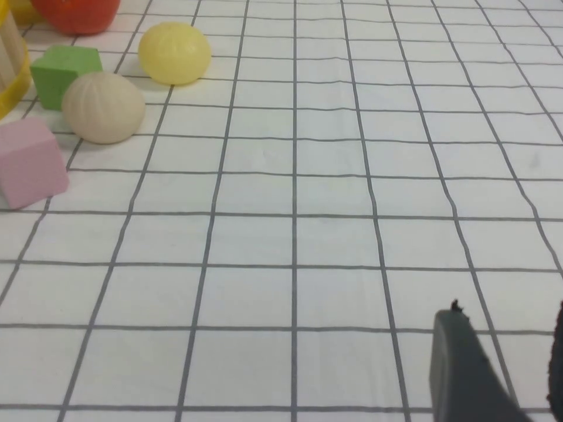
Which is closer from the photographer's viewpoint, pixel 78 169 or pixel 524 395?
pixel 524 395

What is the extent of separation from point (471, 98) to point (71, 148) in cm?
29.6

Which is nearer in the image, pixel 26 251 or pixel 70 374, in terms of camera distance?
pixel 70 374

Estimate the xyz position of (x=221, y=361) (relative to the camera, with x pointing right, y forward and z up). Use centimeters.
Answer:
(-2.7, 24.4, -6.9)

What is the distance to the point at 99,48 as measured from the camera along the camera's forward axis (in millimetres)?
465

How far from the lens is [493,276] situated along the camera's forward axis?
0.920ft

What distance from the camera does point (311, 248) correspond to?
0.295 meters

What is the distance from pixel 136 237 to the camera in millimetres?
301

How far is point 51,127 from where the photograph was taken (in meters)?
0.379

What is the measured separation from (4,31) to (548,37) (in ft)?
1.495

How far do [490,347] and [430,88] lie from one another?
0.242 meters

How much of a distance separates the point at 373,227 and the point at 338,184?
0.042 metres

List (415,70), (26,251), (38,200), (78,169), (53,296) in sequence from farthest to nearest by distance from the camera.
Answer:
(415,70) → (78,169) → (38,200) → (26,251) → (53,296)

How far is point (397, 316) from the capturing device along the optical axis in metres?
0.262

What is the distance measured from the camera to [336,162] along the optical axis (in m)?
0.353

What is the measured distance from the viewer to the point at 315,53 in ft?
1.530

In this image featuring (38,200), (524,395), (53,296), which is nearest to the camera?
(524,395)

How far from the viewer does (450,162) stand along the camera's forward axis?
13.92 inches

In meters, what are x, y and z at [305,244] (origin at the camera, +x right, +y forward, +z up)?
(0.013, 0.297, -0.019)

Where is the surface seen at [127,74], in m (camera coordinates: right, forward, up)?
(-0.123, 0.435, 0.110)

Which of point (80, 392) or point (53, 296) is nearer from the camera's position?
point (80, 392)

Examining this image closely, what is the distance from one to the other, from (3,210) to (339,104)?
0.780 feet

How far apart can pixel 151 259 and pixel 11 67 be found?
0.205 meters
